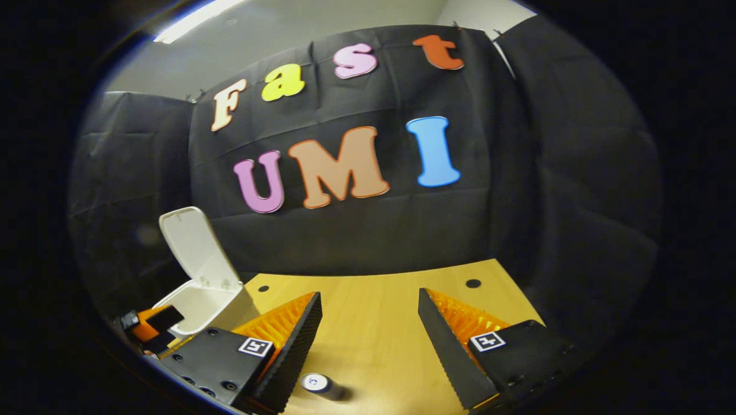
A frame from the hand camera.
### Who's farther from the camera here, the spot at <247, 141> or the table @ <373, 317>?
spot at <247, 141>

